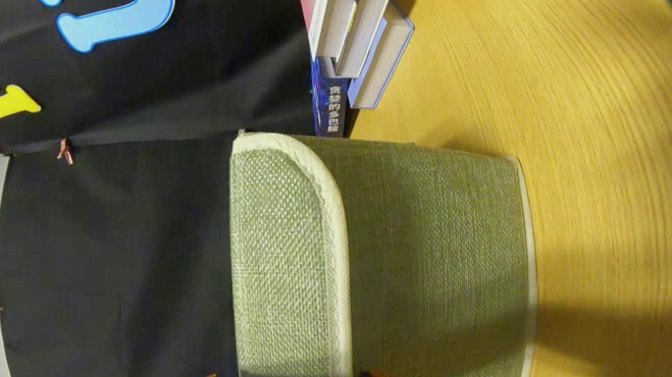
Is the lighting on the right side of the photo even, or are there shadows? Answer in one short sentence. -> The lighting is uneven, with a dark shadow at the lower right.
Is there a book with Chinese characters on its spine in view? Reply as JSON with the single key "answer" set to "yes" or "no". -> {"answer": "yes"}
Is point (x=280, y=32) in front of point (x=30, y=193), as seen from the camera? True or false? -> True.
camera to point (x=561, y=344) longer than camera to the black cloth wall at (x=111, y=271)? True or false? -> False.
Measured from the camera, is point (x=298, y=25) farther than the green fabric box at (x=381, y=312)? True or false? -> True.
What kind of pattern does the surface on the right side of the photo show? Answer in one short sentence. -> It shows a yellowish-brown wood grain pattern.
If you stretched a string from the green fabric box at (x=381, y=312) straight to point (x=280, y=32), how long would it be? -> About 781 mm apart.
